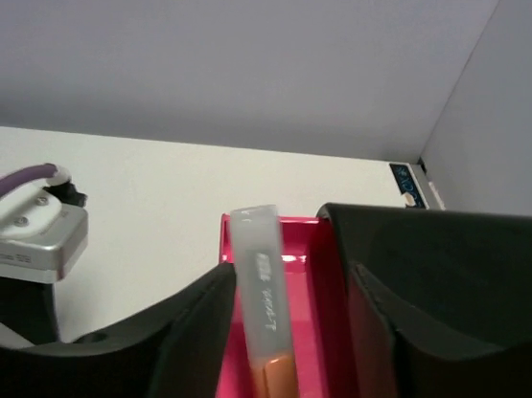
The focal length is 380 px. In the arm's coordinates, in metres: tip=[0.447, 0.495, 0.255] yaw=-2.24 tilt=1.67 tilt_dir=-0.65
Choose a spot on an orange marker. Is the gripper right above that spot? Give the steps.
Orange marker: pixel (264, 320)
Where the gripper would land: (278, 311)
Error right in the picture: about -0.005 m
Error up in the picture: about -0.003 m
Picture right, in the arm's axes = (cos(yaw), sin(yaw)) = (cos(-2.24), sin(-2.24)) = (-0.620, -0.784)
Picture up, in the arm's axes = (-sin(yaw), cos(yaw)) = (0.784, -0.620)
Move = error right * picture right + error up * picture up = -0.005 * (-0.620, -0.784) + (-0.003) * (0.784, -0.620) = (0.001, 0.006) m
New position = tip + move = (0.447, 0.495) + (0.001, 0.006) = (0.448, 0.501) m
Distance to move = sqrt(0.001^2 + 0.006^2) = 0.006 m
Lined up (within 0.02 m)? 0.006 < 0.02, so yes
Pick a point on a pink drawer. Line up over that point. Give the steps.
Pink drawer: pixel (320, 312)
Where the gripper would land: (278, 311)
Error right in the picture: about 0.035 m
Error up in the picture: about 0.041 m
Picture right, in the arm's axes = (cos(yaw), sin(yaw)) = (cos(-2.24), sin(-2.24)) = (-0.620, -0.784)
Picture up, in the arm's axes = (-sin(yaw), cos(yaw)) = (0.784, -0.620)
Move = error right * picture right + error up * picture up = 0.035 * (-0.620, -0.784) + 0.041 * (0.784, -0.620) = (0.010, -0.053) m
New position = tip + move = (0.447, 0.495) + (0.010, -0.053) = (0.457, 0.442) m
Distance to move = sqrt(0.010^2 + (-0.053)^2) = 0.054 m
Lined up before the move (within 0.02 m)? 0.054 >= 0.02, so no
